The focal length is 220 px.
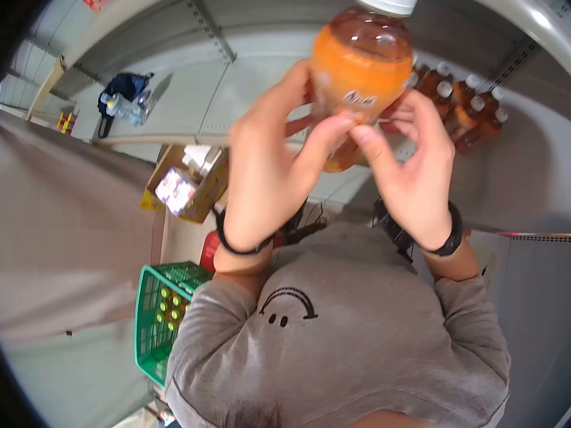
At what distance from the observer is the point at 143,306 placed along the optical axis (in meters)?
0.705

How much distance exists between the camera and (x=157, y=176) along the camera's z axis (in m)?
0.798

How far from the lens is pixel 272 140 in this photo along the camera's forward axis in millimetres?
123

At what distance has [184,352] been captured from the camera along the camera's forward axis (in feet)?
0.515

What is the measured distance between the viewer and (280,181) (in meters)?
0.135

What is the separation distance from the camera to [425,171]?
0.125 m

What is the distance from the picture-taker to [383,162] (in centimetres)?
14.3

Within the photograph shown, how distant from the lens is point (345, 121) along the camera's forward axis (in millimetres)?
134

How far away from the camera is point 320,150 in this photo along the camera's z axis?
0.141m
